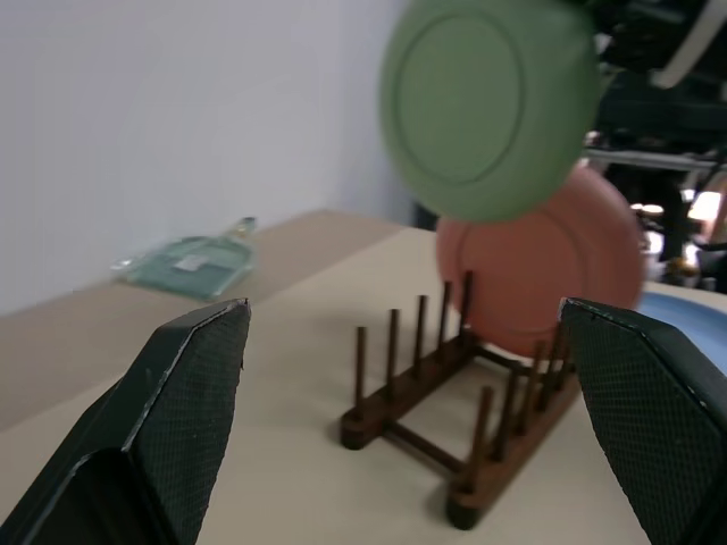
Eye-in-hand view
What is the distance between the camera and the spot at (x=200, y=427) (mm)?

Close to 74 millimetres.

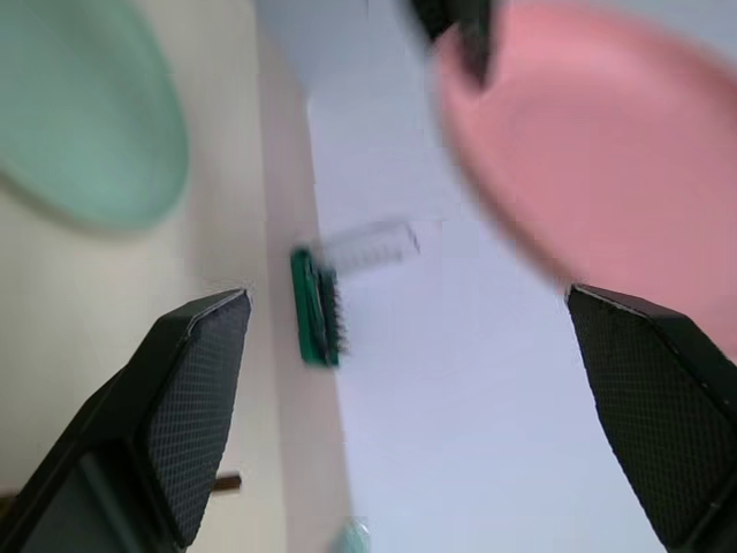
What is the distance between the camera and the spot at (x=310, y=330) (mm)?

Close to 568 millimetres.

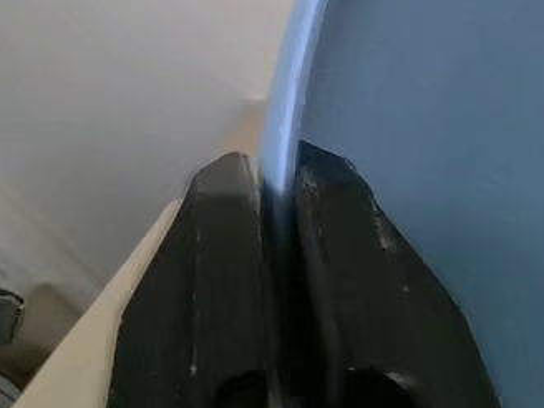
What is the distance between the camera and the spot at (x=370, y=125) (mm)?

Close to 118 millimetres.

